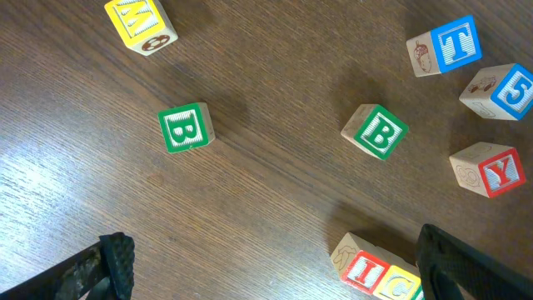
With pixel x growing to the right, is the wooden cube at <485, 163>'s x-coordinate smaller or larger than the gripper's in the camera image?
larger
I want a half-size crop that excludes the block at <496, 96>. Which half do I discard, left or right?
right
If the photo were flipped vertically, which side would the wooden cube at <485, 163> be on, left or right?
right
